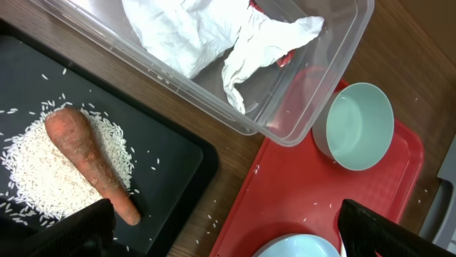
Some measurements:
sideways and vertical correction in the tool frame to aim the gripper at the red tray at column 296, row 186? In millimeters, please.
101 mm right, 154 mm down
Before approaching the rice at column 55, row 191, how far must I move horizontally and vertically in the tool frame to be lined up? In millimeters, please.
186 mm left, 97 mm down
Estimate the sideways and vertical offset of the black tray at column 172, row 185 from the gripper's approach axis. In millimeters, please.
70 mm left, 118 mm down
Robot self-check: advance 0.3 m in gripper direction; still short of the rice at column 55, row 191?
No
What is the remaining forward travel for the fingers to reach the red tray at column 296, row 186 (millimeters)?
199 mm
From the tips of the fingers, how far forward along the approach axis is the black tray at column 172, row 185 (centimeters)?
15.7 cm
